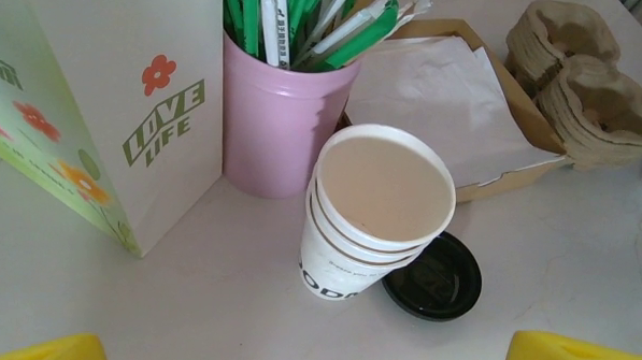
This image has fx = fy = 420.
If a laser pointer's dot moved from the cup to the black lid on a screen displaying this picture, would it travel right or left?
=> right
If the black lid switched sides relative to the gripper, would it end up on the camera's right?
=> no
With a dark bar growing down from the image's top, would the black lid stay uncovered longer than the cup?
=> yes
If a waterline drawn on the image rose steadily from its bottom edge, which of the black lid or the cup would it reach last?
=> the cup
